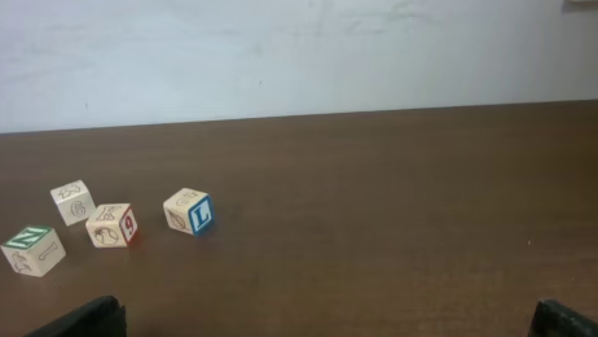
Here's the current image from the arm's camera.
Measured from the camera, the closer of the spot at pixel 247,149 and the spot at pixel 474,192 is the spot at pixel 474,192.
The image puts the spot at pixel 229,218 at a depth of 16.7in.
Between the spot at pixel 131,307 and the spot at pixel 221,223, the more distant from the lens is the spot at pixel 221,223.
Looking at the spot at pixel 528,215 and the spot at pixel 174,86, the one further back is the spot at pixel 174,86.
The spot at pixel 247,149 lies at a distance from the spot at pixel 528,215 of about 13.3in.
